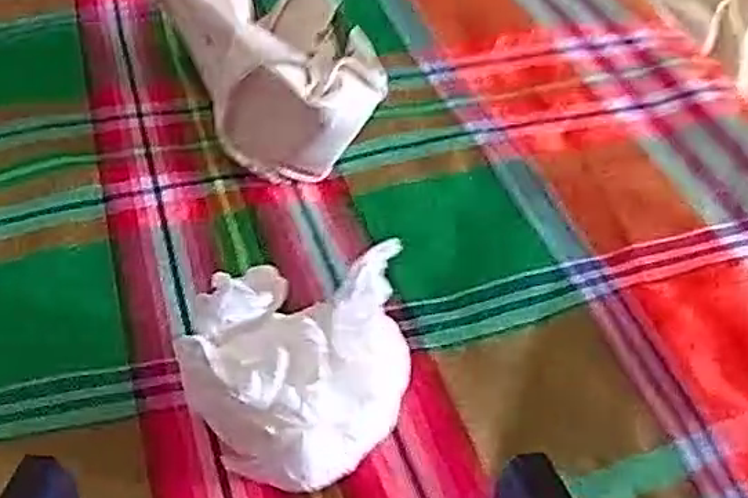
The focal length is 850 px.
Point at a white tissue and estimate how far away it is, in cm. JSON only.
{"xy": [297, 395], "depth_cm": 15.0}
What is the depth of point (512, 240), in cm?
21.5
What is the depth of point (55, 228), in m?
0.22
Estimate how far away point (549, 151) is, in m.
0.24
